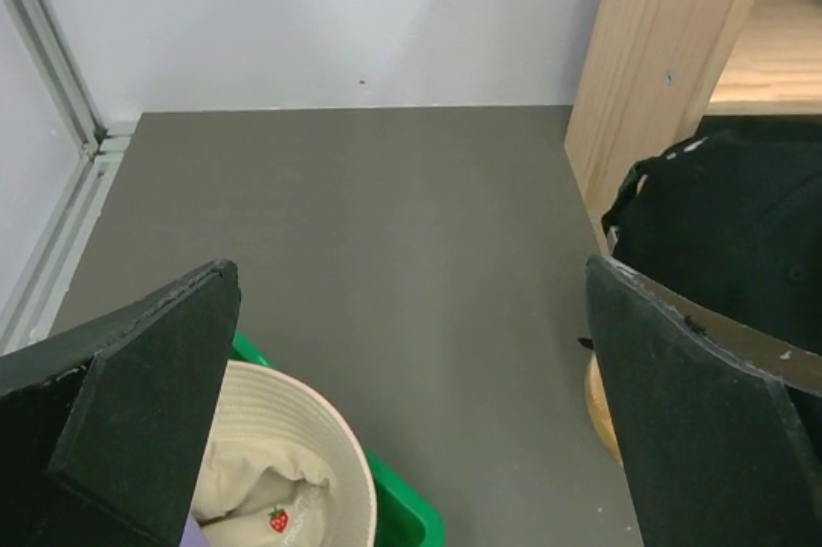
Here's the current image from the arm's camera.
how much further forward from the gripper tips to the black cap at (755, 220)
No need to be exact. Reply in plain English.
Along the gripper's pointing direction, the black cap at (755, 220) lies ahead of the fingertips by 11 cm.
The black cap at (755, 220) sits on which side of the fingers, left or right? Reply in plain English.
For alignment with the black cap at (755, 220), the direction of travel is right.
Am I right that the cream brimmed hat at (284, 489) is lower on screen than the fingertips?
Yes.
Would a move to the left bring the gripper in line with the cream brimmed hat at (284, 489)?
yes
